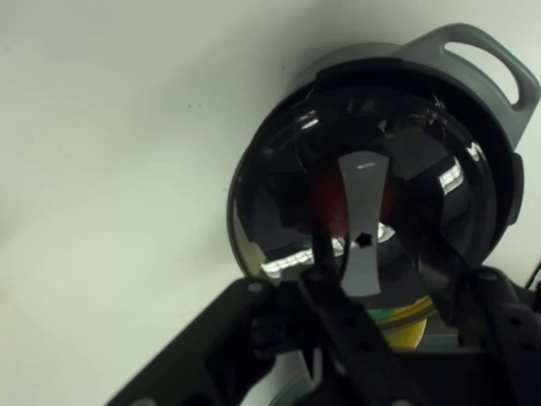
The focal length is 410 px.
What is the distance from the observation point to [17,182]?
287mm

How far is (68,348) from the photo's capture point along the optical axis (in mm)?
361

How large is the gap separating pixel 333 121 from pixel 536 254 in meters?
0.214

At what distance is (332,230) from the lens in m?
0.161

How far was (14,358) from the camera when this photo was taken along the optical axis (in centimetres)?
37.3

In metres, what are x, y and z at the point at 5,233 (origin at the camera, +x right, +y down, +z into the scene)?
(-0.189, 0.022, 0.308)

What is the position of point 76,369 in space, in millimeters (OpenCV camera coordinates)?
(-169, 145, 374)

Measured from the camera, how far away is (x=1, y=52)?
0.811ft

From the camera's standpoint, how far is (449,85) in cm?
14.1

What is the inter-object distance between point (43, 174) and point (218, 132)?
4.85 inches

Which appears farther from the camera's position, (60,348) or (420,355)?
(60,348)

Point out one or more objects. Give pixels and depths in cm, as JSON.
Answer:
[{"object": "grey handle", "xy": [363, 192], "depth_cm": 15.3}]

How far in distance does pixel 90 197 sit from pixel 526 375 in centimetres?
27.3

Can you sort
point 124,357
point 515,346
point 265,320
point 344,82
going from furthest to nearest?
point 124,357 > point 344,82 > point 265,320 > point 515,346

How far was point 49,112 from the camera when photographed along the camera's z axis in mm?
261

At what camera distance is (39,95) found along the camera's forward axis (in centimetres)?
25.6

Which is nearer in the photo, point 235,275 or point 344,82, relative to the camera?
point 344,82

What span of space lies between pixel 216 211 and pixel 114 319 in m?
0.137
